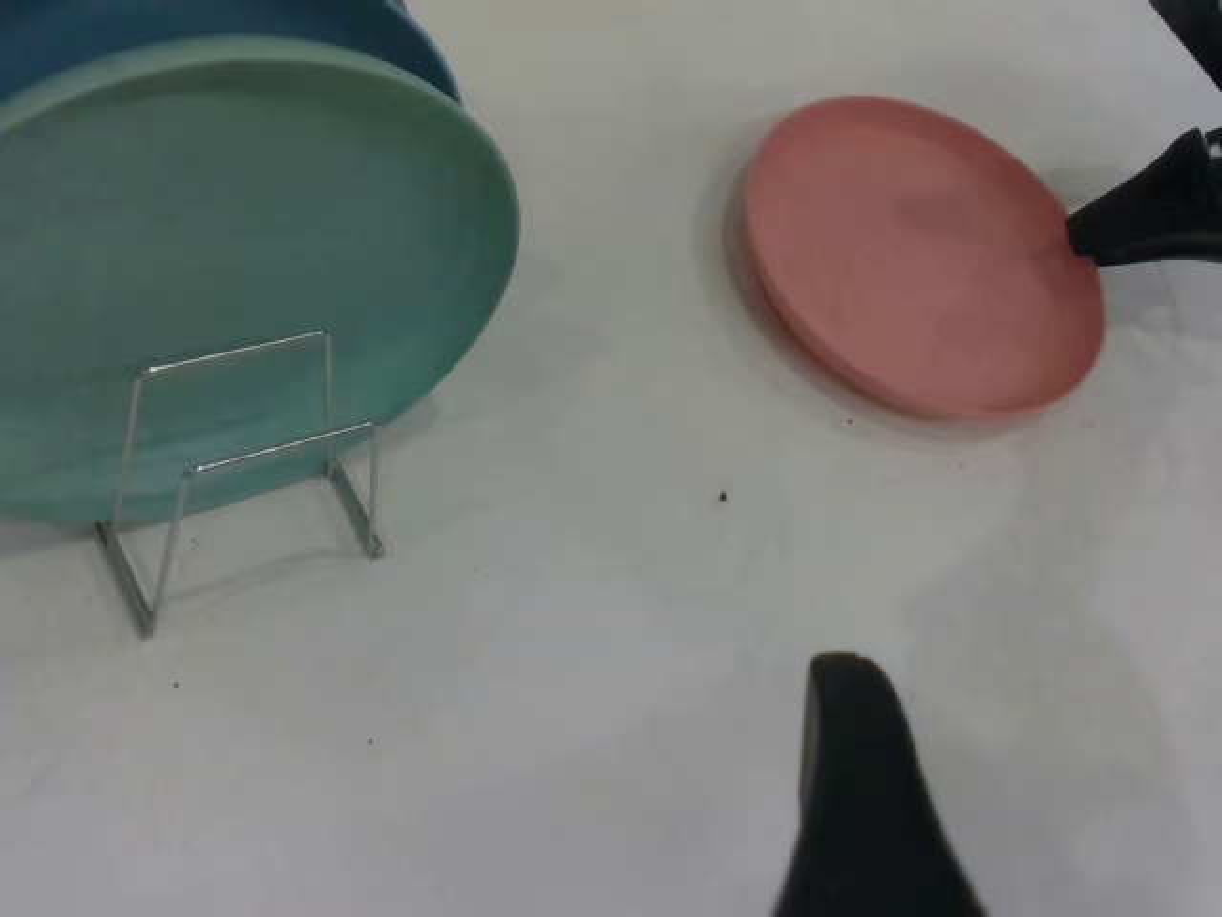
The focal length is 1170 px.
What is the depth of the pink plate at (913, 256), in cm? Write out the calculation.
Actual size ≈ 19.8 cm
Edges: (758, 152), (1087, 372)
Apparent size = √((1087 − 758)² + (372 − 152)²) = 396 px
Depth = focal length × actual size ÷ apparent size = 1170 × 19.8 ÷ 396 = 58.5 cm
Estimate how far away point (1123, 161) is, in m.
0.719
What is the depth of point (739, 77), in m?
0.641
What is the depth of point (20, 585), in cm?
39.7
